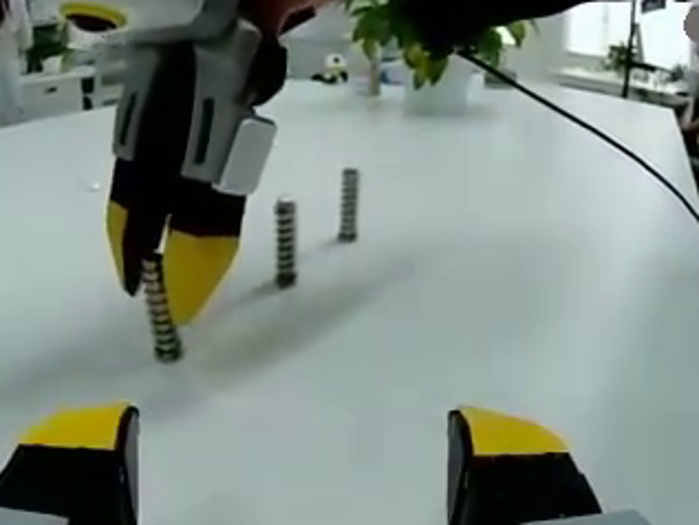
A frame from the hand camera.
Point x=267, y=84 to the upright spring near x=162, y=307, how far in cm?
11.7cm

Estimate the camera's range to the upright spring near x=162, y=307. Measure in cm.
21.2cm

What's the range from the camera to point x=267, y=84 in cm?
17.5cm

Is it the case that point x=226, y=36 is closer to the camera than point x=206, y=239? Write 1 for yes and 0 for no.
1

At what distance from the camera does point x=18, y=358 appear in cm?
20.7cm

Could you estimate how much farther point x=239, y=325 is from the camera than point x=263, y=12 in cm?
9.4cm

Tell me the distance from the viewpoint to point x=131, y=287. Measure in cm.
22.3cm

